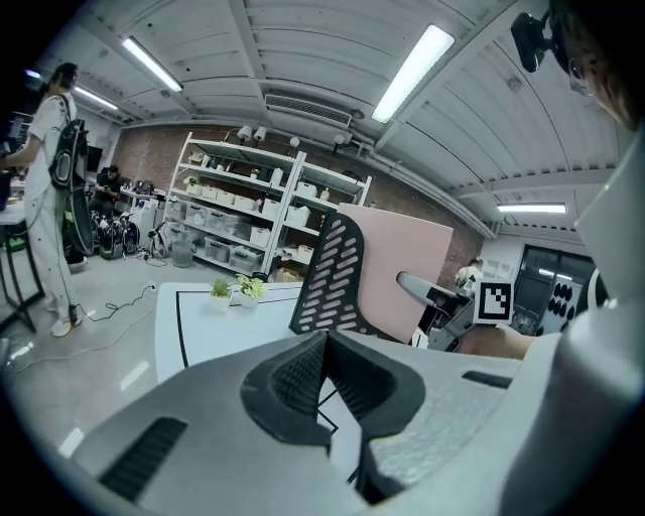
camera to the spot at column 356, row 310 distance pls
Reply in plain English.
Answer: Somewhere near 0.30 metres.
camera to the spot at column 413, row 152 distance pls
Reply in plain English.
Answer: Somewhere near 2.19 metres.
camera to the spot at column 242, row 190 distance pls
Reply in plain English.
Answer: Somewhere near 2.44 metres.
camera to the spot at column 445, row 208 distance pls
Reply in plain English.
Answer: Somewhere near 2.91 metres.
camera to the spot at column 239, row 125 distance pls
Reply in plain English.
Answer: Somewhere near 2.19 metres.
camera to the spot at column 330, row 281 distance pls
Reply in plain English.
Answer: Somewhere near 0.33 metres.
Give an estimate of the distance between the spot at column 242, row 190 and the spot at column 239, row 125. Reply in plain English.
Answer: Somewhere around 1.41 metres.
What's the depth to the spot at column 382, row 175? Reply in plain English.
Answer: 2.67 metres from the camera.
